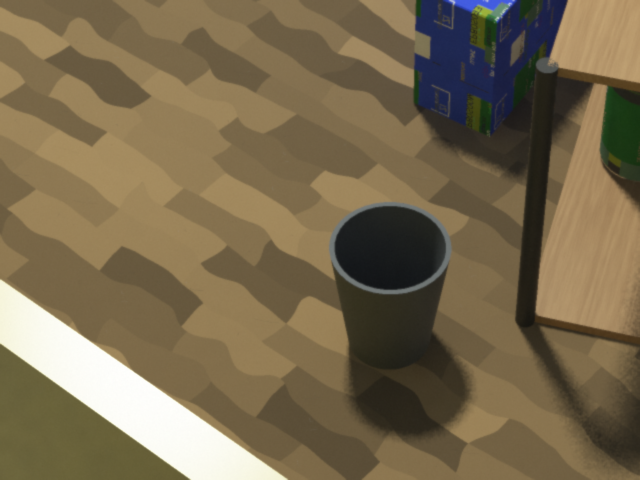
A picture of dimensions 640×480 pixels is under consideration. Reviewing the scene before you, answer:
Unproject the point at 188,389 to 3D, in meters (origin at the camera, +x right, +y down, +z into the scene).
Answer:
(-0.078, 0.088, 1.287)

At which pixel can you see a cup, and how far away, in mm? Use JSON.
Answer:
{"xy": [389, 263], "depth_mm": 1299}

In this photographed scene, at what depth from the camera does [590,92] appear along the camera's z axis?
4.742ft

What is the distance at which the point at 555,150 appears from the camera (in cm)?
141.1

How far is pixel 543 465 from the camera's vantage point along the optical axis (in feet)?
4.09

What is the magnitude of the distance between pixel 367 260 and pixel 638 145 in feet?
0.63

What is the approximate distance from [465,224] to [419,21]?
13.3cm

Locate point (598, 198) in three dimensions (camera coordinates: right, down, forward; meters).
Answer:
(0.176, -0.026, 1.374)

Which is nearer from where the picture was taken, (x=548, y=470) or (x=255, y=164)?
(x=548, y=470)

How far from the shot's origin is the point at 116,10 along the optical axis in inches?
59.26

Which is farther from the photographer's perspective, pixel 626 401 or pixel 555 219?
pixel 555 219

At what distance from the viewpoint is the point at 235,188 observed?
139.3 cm

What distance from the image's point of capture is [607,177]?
138.6 centimetres

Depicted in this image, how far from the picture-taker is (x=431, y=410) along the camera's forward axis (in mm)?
1274

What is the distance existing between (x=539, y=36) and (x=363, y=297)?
27.4 cm

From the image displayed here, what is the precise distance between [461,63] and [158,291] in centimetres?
24.3

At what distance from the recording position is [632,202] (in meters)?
1.37
